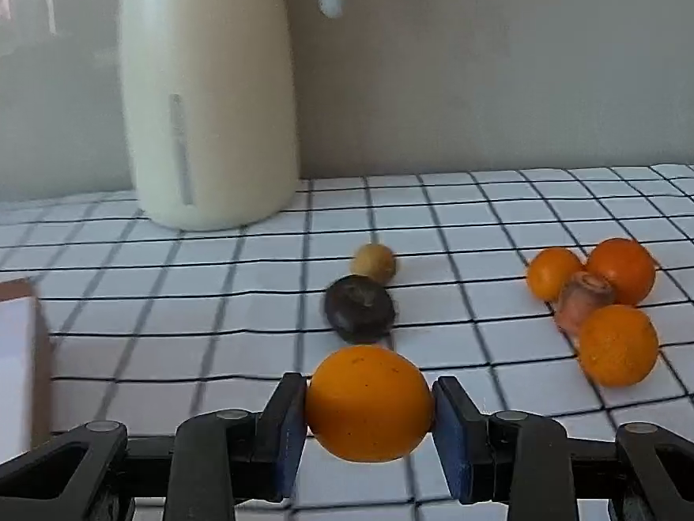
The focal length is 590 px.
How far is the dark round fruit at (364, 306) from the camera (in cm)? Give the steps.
Physical size ≈ 3.5 cm
Endpoints: (329, 324), (388, 294)
Apparent size = √((388 - 329)² + (324 - 294)²) = 66 px
Distance from the camera = focal length · physical size / apparent size = 590 · 3.5 / 66 = 31.3 cm
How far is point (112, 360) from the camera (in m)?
0.294
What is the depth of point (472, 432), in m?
0.107
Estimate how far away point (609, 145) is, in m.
0.550
